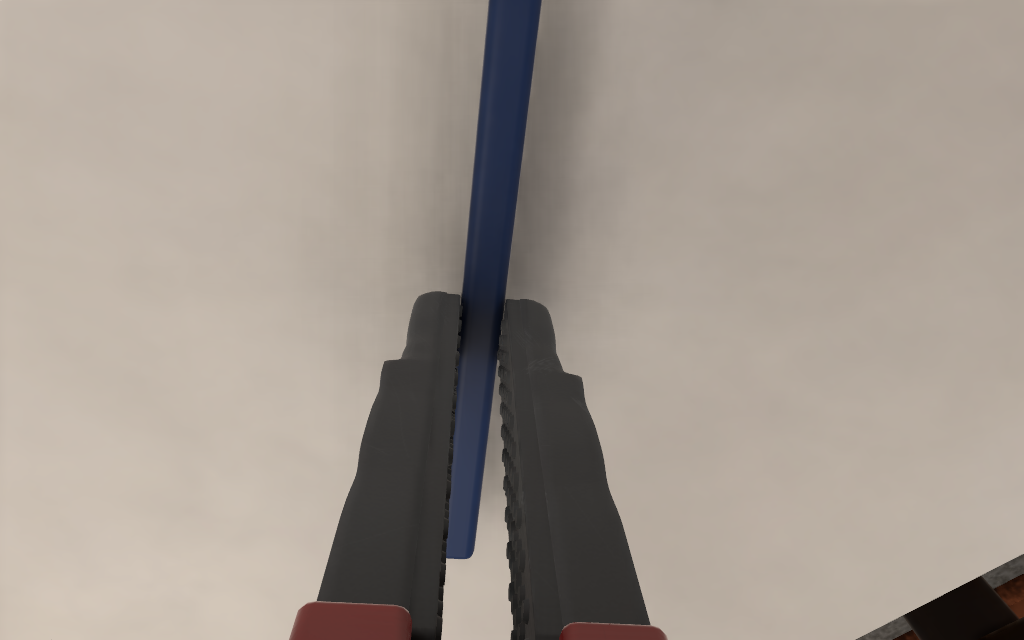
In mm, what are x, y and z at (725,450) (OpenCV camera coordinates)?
(70, 43, 213)

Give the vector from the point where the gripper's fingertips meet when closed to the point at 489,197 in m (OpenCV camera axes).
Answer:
(0.003, -0.030, -0.018)

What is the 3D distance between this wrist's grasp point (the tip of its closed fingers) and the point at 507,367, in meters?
0.028

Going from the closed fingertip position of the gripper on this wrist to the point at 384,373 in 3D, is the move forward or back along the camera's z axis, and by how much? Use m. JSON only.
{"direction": "back", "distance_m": 0.044}

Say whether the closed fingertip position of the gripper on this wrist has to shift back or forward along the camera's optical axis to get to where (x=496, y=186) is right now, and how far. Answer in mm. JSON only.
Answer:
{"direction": "back", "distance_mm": 19}

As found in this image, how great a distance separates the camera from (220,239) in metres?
0.176

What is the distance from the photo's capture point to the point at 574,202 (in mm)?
176

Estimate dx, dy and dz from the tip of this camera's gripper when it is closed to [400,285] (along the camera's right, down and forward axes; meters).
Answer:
(-0.023, -0.011, 0.016)

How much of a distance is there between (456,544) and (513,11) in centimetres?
14.4

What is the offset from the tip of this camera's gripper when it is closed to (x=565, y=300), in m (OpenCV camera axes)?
(0.024, -0.007, 0.020)

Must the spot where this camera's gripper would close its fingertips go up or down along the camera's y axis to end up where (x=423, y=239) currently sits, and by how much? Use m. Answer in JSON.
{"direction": "up", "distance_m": 0.023}

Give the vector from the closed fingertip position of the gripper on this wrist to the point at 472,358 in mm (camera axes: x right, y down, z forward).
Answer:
(-2, 8, 0)

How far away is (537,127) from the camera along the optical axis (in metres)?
0.167

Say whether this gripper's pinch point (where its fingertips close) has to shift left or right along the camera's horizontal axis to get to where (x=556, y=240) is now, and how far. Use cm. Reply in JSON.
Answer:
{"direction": "right", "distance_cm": 2.0}

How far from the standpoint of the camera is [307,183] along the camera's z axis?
6.71 inches

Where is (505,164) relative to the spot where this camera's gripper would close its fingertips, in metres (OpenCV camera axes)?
(0.007, -0.036, -0.021)

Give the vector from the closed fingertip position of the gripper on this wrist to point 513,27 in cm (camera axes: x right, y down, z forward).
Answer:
(0.8, -6.2, -3.3)

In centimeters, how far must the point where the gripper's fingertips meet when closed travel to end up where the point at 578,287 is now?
3.4
